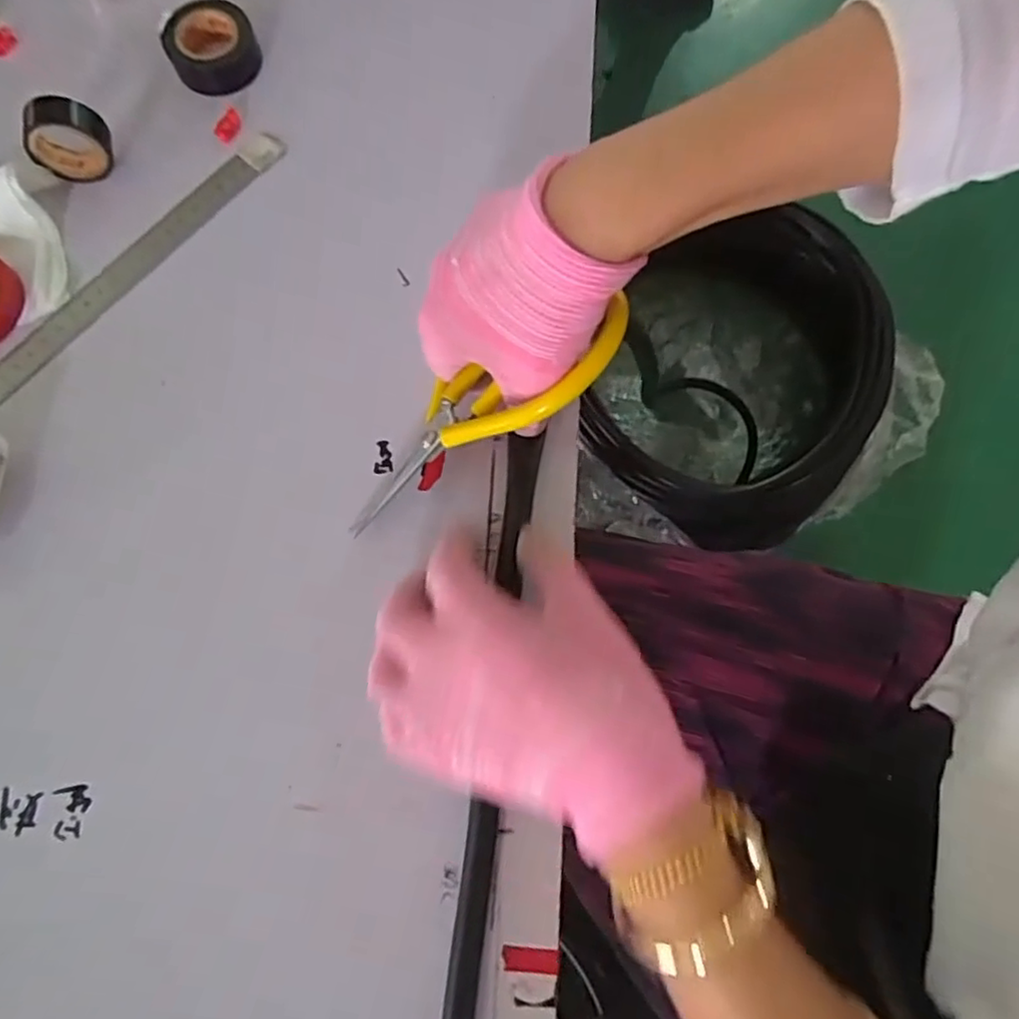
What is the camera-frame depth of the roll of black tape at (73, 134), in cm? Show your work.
Opposite edges: (22, 140), (112, 140)
Physical span parallel to the image plane ≈ 5.0 cm
Apparent span = 112 − 22 = 90 px
Focal length ≈ 640 px
Depth = focal length × physical span ÷ apparent span = 640 × 5.0 ÷ 90 = 35.6 cm
